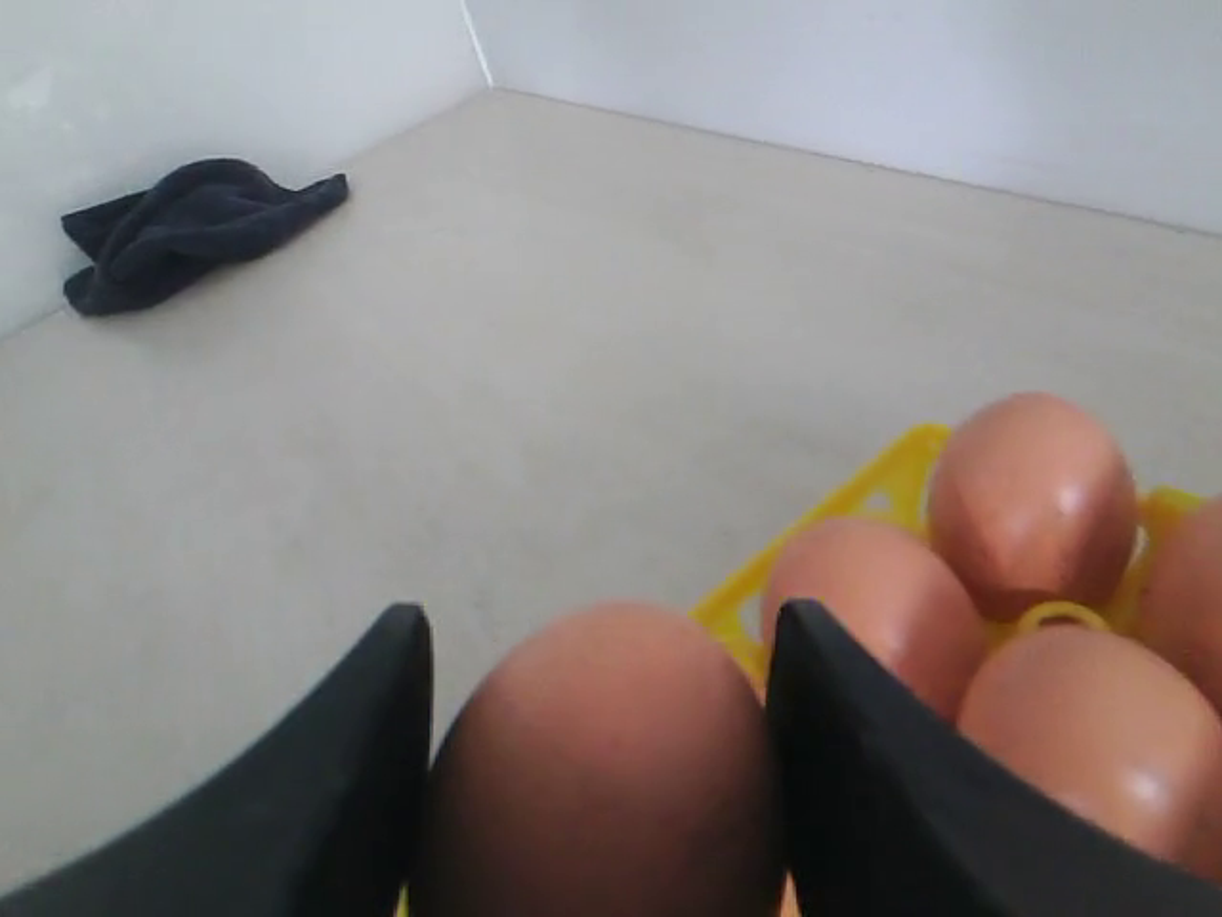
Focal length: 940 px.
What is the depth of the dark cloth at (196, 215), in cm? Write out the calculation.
Real size ≈ 8.0 cm
Endpoints: (177, 170), (219, 268)
Apparent size = √((219 − 177)² + (268 − 170)²) = 107 px
Distance = focal length × real size / apparent size = 940 × 8.0 / 107 = 70.3 cm
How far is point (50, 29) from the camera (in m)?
0.640
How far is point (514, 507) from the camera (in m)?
0.360
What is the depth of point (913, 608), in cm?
18.2
